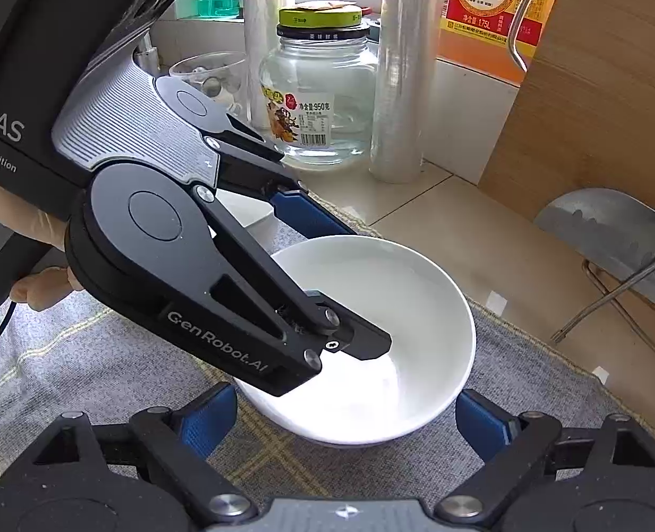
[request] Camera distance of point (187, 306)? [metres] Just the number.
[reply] 0.090
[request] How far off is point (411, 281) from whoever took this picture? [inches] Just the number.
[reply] 7.7
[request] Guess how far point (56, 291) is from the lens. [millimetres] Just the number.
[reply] 135
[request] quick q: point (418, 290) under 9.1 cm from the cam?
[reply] nope
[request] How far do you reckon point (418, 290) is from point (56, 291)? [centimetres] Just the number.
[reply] 16.7
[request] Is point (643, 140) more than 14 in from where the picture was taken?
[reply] nope
